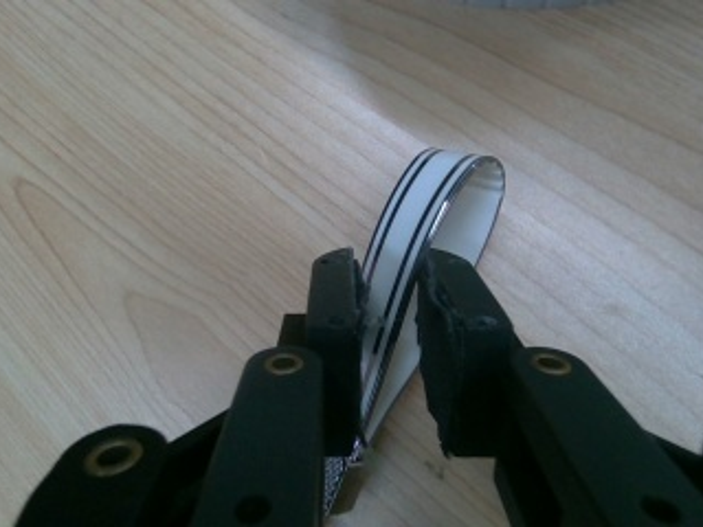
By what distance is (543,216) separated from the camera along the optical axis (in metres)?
0.118

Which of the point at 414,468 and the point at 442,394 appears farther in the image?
the point at 414,468

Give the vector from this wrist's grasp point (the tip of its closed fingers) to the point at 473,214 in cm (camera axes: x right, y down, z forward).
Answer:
(1.9, -1.8, -0.3)

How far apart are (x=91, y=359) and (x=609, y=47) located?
0.544 feet

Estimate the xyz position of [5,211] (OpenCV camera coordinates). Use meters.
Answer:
(-0.112, -0.017, 0.154)

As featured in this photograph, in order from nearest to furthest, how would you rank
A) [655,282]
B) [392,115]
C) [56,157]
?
[655,282] → [392,115] → [56,157]

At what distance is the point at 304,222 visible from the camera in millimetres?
131

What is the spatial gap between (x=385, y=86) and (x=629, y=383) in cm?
9.7

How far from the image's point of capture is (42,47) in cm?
16.1

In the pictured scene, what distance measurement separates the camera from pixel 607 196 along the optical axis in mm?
116

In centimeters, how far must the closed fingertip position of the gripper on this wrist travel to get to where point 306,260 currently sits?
2.8

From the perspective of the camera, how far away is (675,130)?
4.52 inches

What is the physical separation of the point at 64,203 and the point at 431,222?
121mm

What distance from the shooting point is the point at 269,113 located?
0.456 feet

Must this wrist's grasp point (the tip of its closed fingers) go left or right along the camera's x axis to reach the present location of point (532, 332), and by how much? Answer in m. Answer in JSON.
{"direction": "right", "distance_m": 0.035}

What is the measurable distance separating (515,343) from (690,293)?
6.3 centimetres

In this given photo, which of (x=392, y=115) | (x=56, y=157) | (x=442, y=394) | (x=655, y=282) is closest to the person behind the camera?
(x=442, y=394)

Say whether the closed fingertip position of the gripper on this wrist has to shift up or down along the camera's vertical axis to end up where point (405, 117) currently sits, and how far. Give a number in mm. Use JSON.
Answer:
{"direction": "up", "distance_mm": 46}

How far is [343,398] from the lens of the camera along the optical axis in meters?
0.076

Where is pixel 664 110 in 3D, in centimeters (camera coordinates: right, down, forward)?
(7.7, -3.7, 11.6)

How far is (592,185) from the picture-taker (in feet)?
0.384

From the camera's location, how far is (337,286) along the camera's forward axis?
85 mm

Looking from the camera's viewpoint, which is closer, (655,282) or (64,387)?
(655,282)

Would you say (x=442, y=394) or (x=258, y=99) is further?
(x=258, y=99)

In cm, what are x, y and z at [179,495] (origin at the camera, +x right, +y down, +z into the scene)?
(-2.2, 2.9, 6.0)

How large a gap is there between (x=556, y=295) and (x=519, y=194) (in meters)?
0.027

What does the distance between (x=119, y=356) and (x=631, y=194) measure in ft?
0.469
